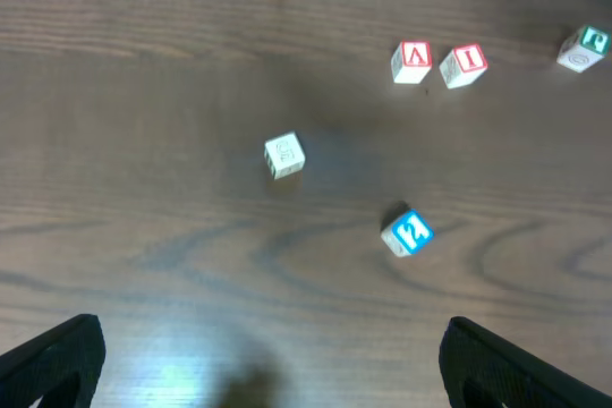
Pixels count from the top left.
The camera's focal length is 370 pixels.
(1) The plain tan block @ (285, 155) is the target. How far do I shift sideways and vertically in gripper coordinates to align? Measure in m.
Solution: 0.015 metres right, 0.038 metres down
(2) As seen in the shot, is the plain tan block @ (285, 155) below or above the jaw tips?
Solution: above
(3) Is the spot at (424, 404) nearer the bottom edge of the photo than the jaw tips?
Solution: yes
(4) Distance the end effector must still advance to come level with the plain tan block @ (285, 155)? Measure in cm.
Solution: around 25.7 centimetres
